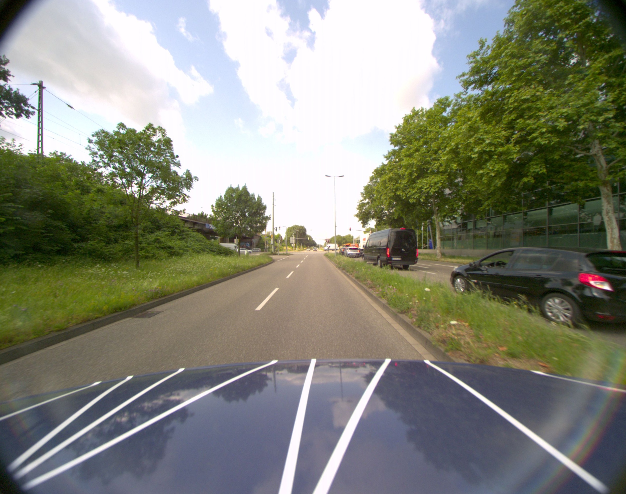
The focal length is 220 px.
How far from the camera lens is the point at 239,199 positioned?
88.4 ft

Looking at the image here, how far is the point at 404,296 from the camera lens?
5718mm

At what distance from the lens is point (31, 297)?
5975mm

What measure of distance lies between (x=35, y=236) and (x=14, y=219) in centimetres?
100

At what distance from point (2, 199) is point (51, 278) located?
14.9 feet

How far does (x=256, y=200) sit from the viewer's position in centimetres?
2643

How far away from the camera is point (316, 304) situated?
6807mm

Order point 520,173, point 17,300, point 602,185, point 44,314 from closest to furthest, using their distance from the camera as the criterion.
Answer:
1. point 44,314
2. point 17,300
3. point 520,173
4. point 602,185

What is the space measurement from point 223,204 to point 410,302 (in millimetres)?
23727

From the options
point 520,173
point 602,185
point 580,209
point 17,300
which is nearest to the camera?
point 17,300

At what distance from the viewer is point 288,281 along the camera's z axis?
10925 millimetres

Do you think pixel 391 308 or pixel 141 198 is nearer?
pixel 391 308

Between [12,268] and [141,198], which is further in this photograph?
[141,198]

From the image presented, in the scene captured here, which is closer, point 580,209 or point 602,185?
point 602,185

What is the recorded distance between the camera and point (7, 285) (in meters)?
6.95

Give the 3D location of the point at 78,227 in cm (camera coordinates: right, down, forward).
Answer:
(-1310, -124, 1219)

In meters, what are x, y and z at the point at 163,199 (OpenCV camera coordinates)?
(-9.26, -3.05, 13.53)

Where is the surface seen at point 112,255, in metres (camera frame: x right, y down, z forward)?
(-10.97, 0.31, 11.96)

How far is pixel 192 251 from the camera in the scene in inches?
811

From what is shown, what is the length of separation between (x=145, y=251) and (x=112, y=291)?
8304mm

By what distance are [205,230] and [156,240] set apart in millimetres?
34937

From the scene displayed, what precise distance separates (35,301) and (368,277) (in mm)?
9777

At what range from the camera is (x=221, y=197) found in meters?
25.1
